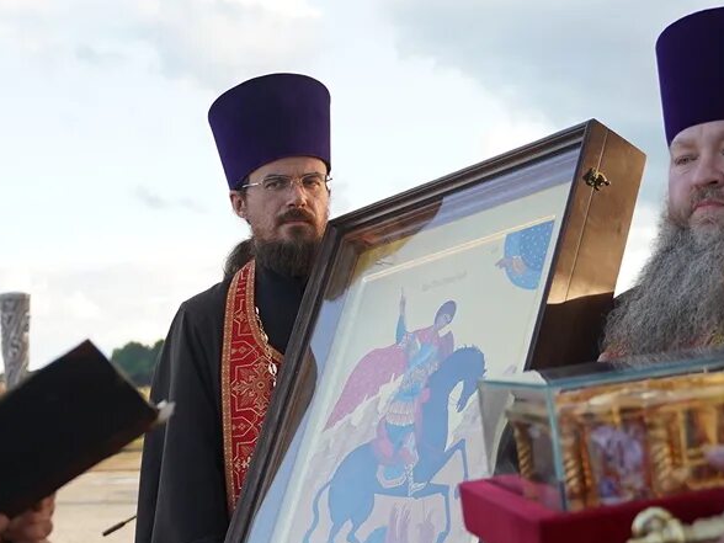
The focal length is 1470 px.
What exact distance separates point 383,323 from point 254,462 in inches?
17.2

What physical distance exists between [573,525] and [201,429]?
215 cm

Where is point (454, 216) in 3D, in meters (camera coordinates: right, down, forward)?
(0.20, -0.12, 3.17)

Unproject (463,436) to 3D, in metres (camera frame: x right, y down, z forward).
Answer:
(0.20, 0.32, 2.87)

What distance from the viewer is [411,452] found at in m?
2.94

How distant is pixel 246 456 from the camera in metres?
3.75

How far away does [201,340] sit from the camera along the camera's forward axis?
13.1 ft

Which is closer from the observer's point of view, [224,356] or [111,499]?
[224,356]

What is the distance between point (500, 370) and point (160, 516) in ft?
4.16

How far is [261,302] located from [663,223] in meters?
1.11

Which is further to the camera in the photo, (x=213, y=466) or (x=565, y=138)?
(x=213, y=466)

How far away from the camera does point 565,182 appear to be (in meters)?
2.83

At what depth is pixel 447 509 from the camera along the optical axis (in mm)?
2792

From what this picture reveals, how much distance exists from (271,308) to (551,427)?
219cm

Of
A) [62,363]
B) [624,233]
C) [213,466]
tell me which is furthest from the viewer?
[213,466]

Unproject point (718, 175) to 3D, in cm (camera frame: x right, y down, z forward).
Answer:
(82, -22, 346)

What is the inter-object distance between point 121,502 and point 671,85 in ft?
46.9

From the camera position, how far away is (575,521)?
5.78 feet

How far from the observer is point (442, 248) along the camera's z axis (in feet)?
10.3

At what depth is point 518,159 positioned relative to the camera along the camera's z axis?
300cm

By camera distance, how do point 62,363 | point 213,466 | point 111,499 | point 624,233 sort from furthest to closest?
point 111,499
point 213,466
point 624,233
point 62,363

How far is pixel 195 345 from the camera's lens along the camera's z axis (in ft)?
13.0

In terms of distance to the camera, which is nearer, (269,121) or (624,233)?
(624,233)
